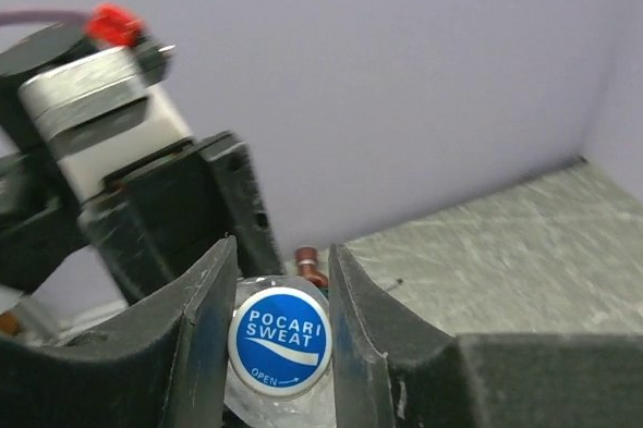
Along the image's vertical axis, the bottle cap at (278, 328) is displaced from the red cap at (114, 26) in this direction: down.
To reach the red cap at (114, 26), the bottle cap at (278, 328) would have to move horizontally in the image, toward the left.
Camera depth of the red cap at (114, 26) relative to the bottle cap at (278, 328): farther.
